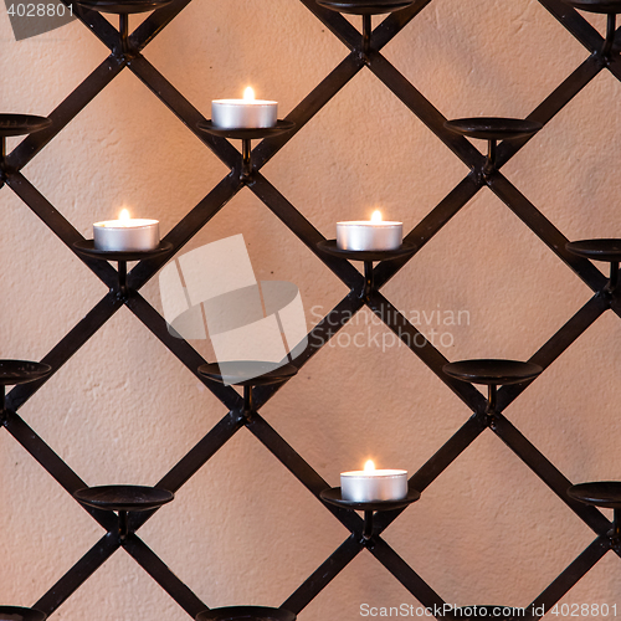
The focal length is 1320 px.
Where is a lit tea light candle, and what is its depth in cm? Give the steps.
Pixel: (373, 485)
Opposite edges: (340, 486), (406, 483)
Apparent span = √((406 - 340)² + (486 - 483)²) = 66 px
Physical span ≈ 3.8 cm
Distance from the camera = focal length × physical span / apparent span = 1320 × 3.8 / 66 = 76.0 cm
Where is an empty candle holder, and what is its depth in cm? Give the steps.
Pixel: (123, 501)
Opposite edges: (73, 497), (172, 499)
Apparent span = √((172 - 73)² + (499 - 497)²) = 99 px
Physical span ≈ 5.9 cm
Distance from the camera = focal length × physical span / apparent span = 1320 × 5.9 / 99 = 78.7 cm
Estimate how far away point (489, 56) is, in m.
0.868
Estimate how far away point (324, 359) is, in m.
0.898
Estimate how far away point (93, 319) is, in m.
0.813
